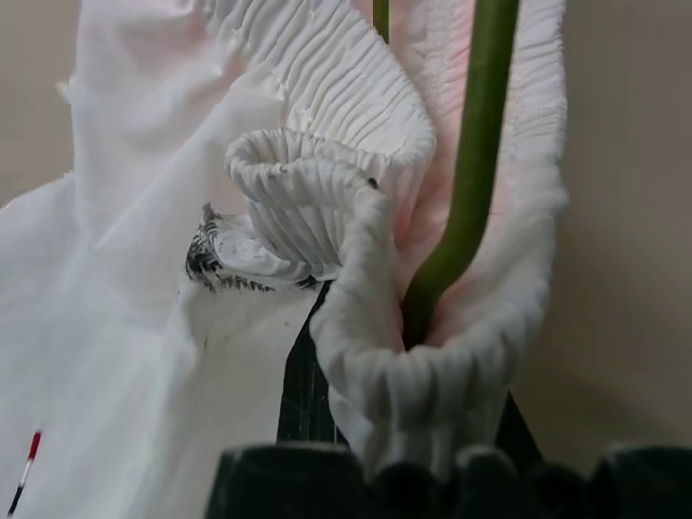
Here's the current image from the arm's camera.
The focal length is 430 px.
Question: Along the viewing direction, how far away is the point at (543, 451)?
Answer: 15.9cm.

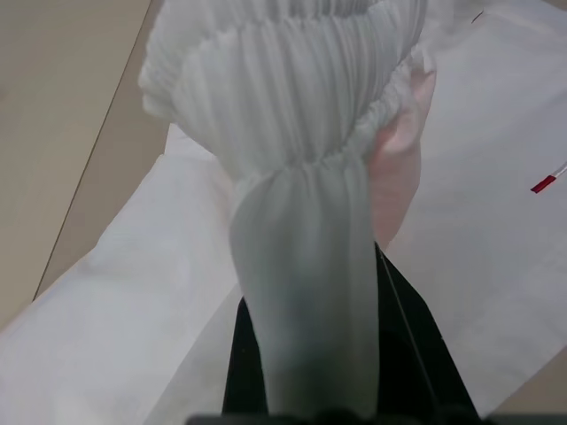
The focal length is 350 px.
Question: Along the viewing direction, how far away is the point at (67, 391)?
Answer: 18.1cm.

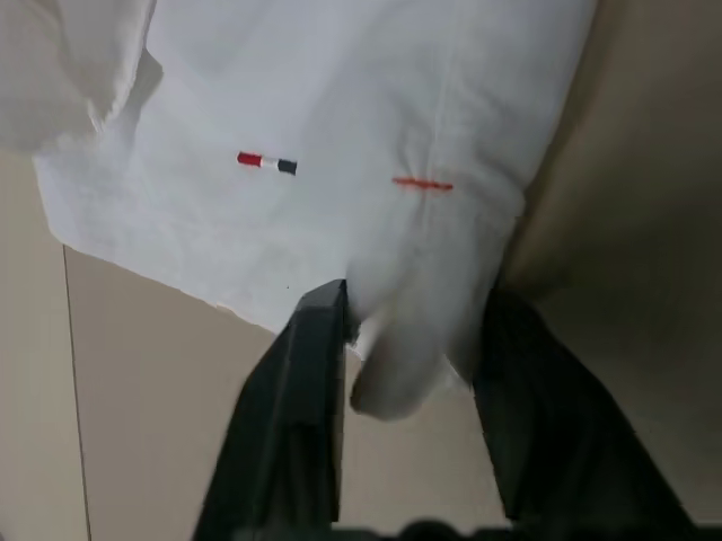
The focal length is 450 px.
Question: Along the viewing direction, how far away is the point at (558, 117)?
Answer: 7.9cm.

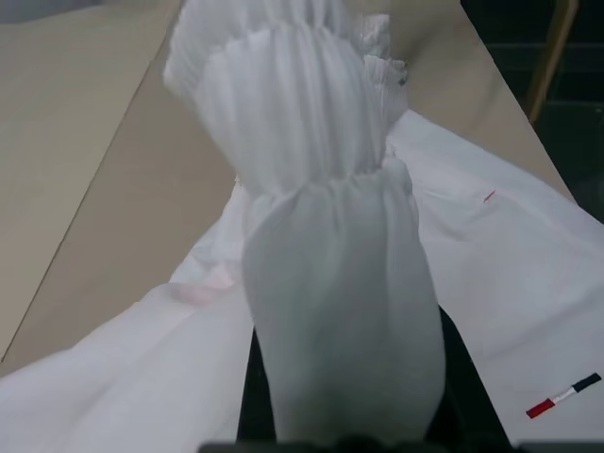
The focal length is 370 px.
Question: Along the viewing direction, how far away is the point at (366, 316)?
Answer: 7.0cm.

